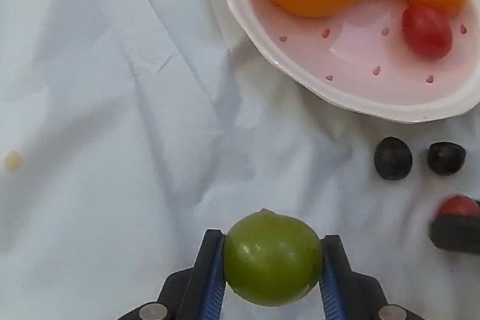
- If this image were projected onto a thin translucent screen, which side of the dark round grape at x=393, y=154 would the green fruit at x=270, y=252 seem to be on, left or right, to someone standing behind the screen?
- right
- Suppose a robot drags the dark round grape at x=393, y=154 a little to the left. Relative to the image, is that away from the centre or toward the centre?
- toward the centre
